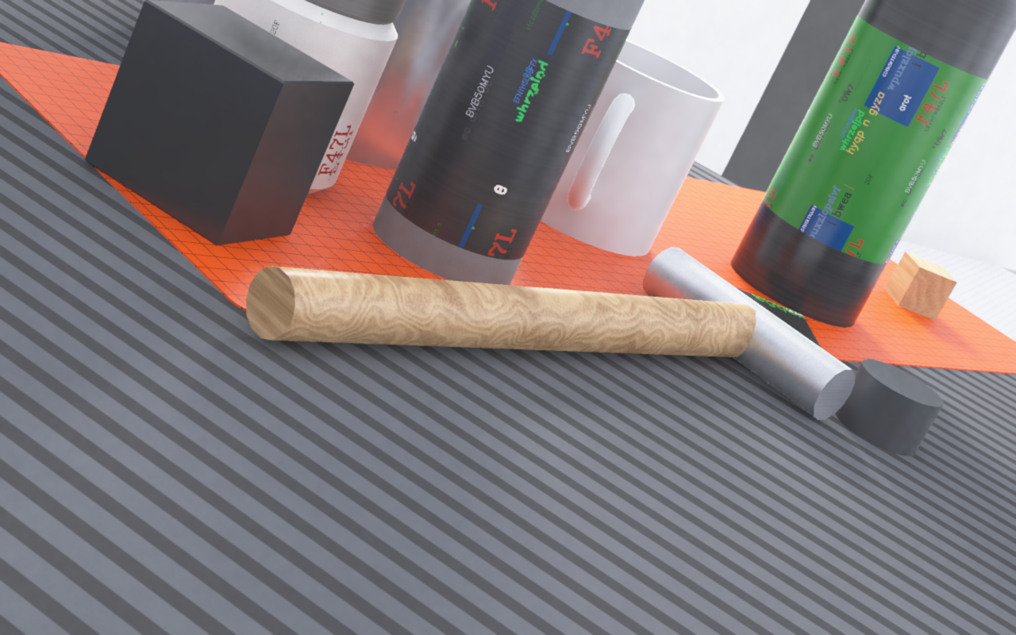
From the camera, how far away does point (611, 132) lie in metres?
0.821

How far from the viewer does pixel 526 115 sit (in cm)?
70.5

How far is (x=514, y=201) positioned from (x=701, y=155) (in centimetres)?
370.7

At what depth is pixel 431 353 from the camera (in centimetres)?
64.6

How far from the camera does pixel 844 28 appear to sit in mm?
3009

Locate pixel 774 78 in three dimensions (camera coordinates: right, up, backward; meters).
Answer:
(0.469, 0.422, -3.073)

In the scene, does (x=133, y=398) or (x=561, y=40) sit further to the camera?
(x=561, y=40)

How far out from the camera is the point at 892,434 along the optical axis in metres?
0.777

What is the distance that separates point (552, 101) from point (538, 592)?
25.7 centimetres

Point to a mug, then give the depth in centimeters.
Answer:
(633, 153), 85.7 centimeters

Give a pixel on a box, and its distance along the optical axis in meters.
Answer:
[217, 121], 0.641 meters

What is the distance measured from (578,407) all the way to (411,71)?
0.741 feet

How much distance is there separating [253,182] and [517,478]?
157 mm

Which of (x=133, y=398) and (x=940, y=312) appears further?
(x=940, y=312)

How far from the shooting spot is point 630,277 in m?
0.852

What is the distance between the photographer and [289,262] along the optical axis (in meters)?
0.666

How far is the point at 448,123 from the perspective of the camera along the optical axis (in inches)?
28.11

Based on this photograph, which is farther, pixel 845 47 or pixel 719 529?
pixel 845 47

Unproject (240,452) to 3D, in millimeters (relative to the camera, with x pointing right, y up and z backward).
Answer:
(-78, -39, -508)
